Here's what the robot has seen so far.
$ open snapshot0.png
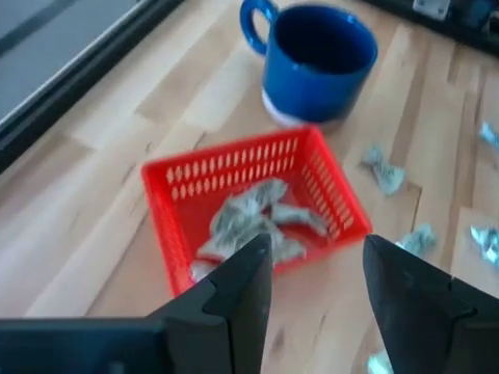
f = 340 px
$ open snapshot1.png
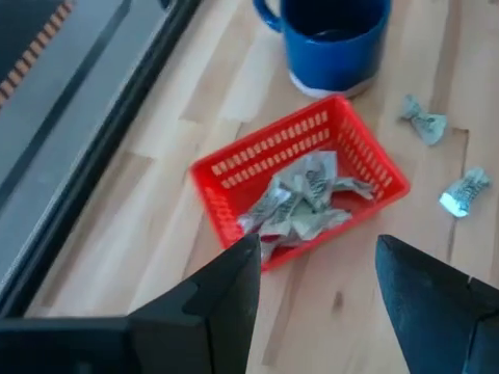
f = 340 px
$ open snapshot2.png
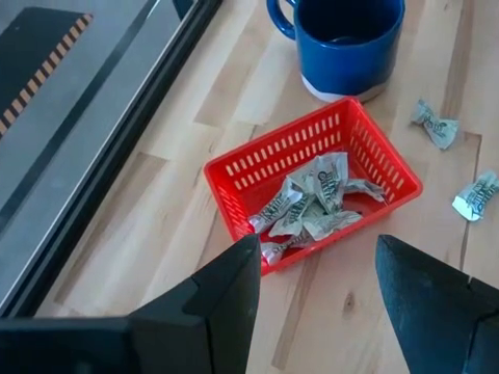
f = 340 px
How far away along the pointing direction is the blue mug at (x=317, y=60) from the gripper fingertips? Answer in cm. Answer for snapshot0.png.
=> 31.3 centimetres
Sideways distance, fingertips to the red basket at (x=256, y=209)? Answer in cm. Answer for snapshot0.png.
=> 4.0 centimetres left
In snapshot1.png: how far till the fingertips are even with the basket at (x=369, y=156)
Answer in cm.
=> 19.0 centimetres
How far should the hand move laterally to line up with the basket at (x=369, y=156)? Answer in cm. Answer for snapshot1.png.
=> 6.0 centimetres right
